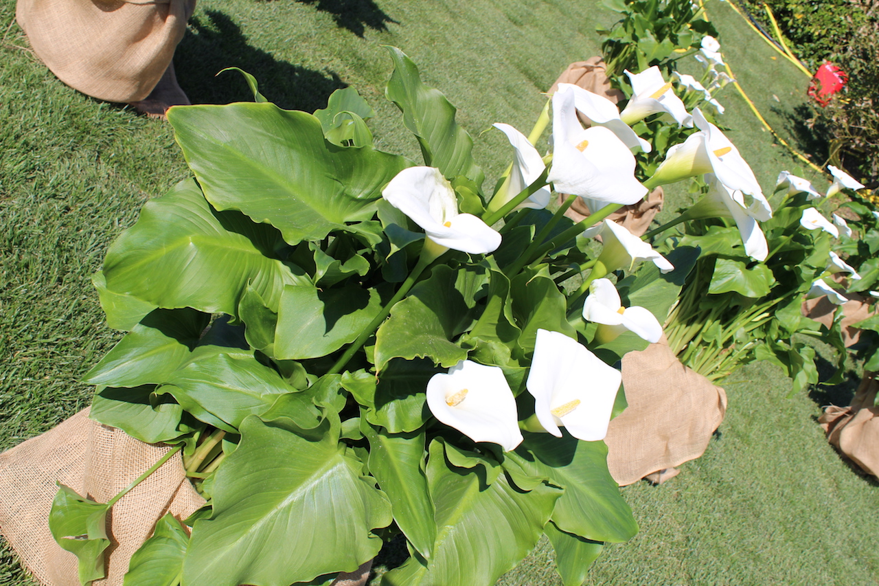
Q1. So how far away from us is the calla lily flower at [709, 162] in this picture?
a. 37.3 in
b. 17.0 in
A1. a

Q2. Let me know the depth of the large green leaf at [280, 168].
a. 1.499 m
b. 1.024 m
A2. b

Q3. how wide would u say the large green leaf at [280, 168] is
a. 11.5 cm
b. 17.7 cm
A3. b

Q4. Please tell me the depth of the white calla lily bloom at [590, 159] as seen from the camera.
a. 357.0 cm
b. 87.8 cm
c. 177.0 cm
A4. b

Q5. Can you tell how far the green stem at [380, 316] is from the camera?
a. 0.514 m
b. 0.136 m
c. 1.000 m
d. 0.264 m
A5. c

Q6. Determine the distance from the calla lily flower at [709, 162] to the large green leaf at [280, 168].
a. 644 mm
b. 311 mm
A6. a

